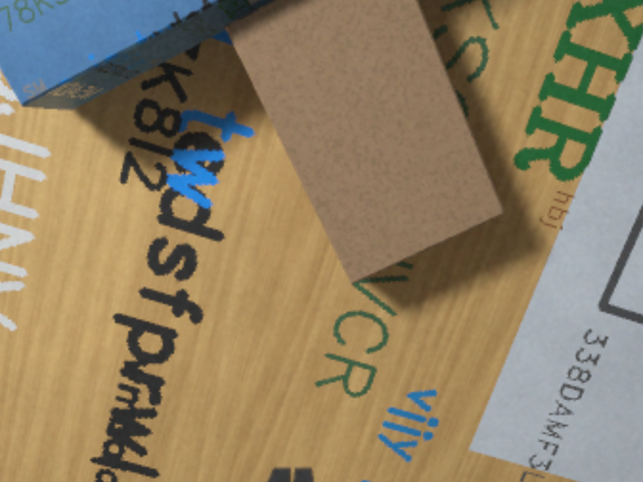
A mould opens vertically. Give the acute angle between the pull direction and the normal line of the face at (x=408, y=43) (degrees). 0
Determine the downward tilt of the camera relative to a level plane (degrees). 80
